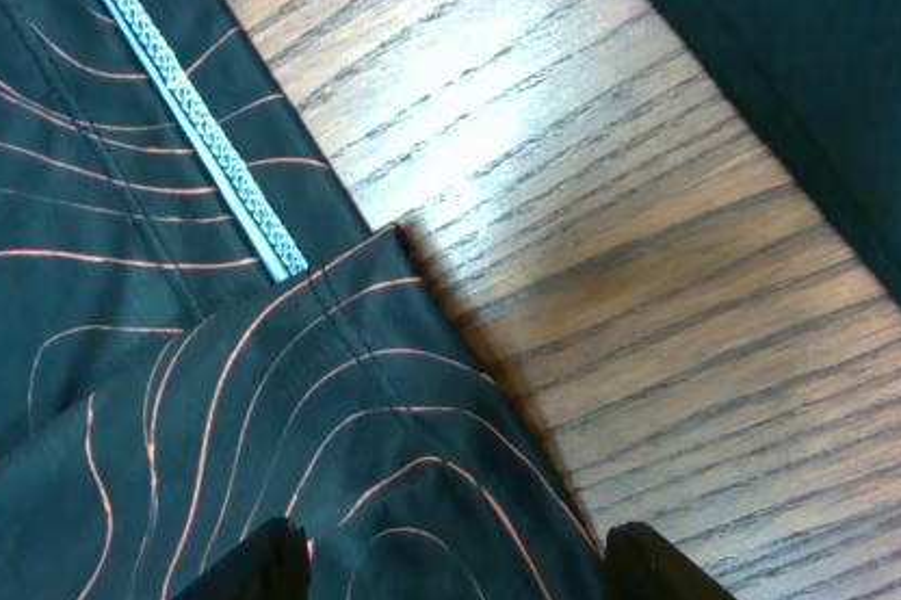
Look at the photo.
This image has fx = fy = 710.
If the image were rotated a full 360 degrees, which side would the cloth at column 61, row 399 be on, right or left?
left
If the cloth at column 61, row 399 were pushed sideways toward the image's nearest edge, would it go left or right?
left
